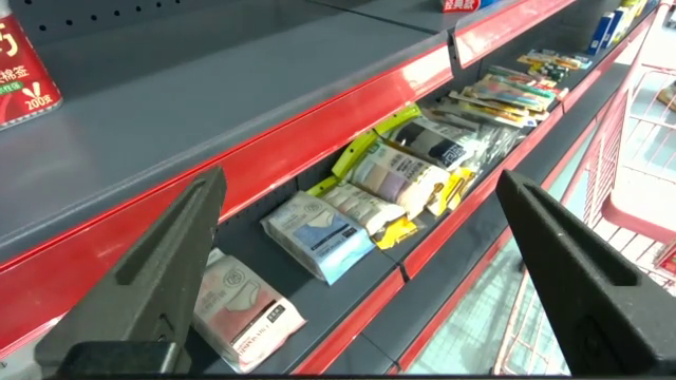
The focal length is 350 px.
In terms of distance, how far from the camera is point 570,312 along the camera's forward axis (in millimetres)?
92

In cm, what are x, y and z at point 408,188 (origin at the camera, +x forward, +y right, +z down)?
(72.9, 14.9, -1.8)

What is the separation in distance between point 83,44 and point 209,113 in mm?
251

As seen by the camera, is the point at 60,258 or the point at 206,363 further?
the point at 206,363

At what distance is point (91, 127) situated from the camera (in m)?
0.247

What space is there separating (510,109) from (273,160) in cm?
97.4

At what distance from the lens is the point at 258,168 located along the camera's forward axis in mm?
248

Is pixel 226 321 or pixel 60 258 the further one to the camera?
pixel 226 321

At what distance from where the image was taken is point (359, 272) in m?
0.647

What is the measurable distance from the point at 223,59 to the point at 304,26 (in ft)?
0.402

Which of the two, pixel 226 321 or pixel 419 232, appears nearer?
pixel 226 321

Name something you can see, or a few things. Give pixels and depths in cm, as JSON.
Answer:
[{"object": "shelf", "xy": [264, 86], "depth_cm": 28.6}]

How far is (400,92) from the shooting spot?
13.16 inches

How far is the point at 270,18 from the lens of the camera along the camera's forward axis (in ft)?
1.446

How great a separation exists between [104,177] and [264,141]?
0.329ft

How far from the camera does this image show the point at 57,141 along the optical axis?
0.768 ft

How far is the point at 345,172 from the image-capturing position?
2.715ft

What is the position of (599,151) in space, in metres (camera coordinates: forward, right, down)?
(0.720, 0.549, -0.096)
